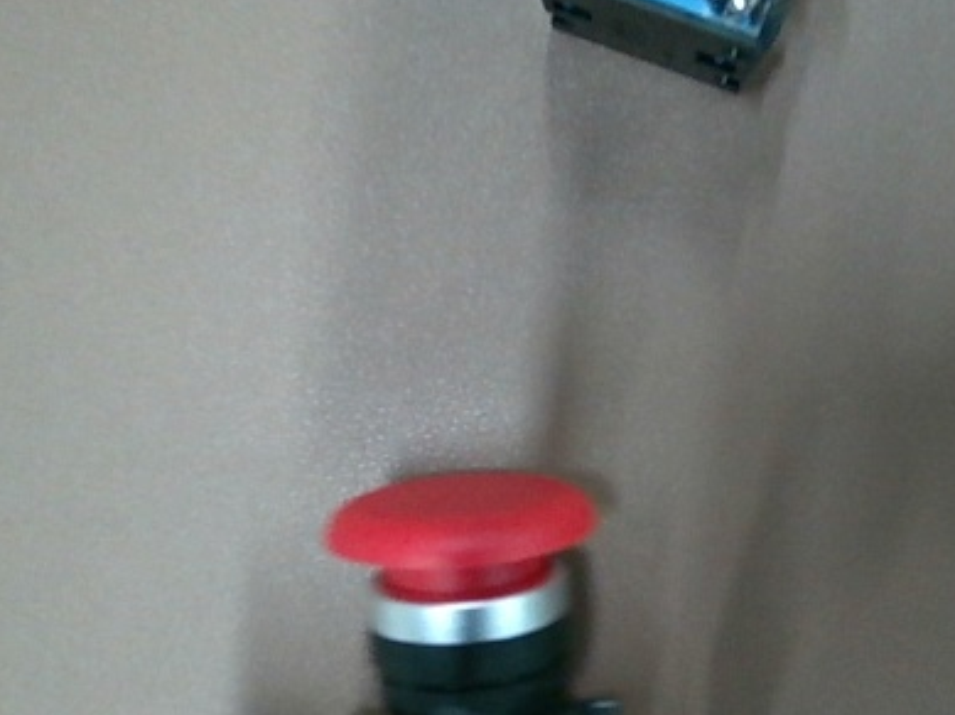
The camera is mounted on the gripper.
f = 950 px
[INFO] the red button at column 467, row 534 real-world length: 1.5 inches
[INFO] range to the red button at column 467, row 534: 5.0 inches
